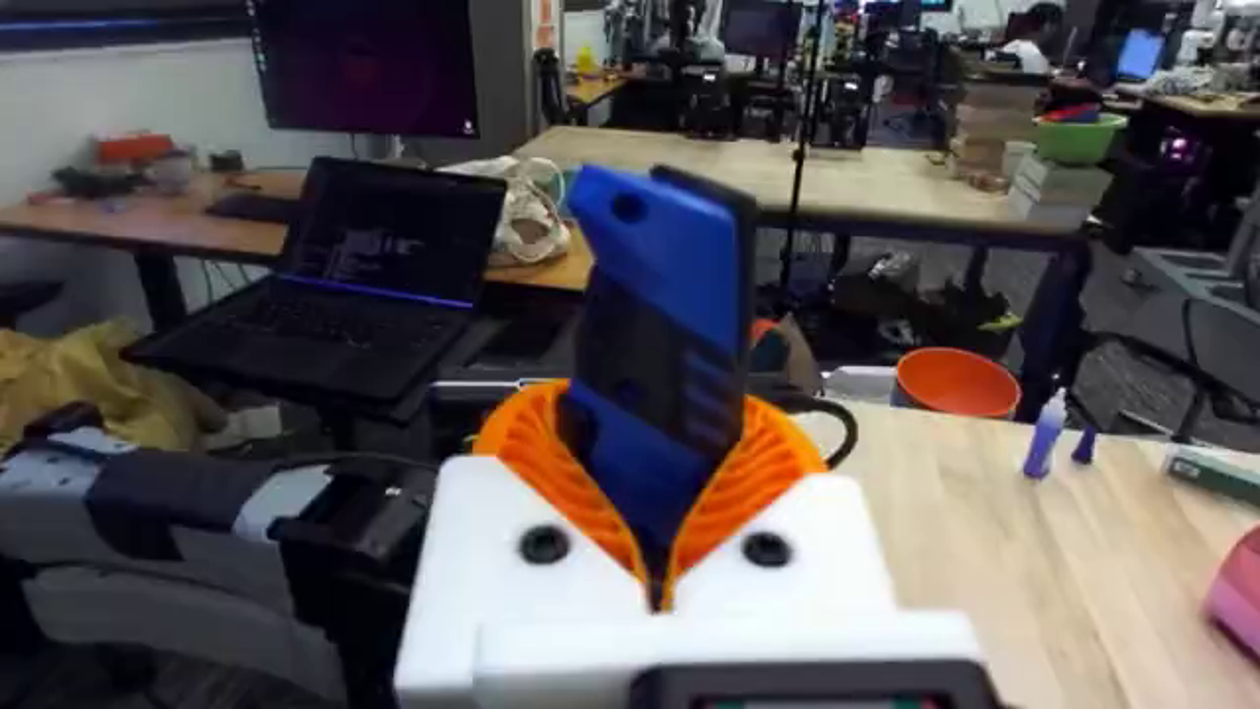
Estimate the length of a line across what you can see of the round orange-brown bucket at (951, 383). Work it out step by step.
Actual span ~ 14.9 cm
Edge pixels: (895, 374), (1018, 389)
Span in the image = sqrt((1018 - 895)**2 + (389 - 374)**2) = 124 px
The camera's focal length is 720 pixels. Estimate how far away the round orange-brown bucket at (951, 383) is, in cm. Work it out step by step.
Depth = focal length * actual span / span in the image = 720 * 14.9 / 124 = 86.5 cm
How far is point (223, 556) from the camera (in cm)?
35.1
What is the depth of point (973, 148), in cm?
217.8
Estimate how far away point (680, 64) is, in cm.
360.5
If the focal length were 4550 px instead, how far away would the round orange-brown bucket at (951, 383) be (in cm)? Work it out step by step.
Depth = focal length * actual span / span in the image = 4550 * 14.9 / 124 = 546.7 cm
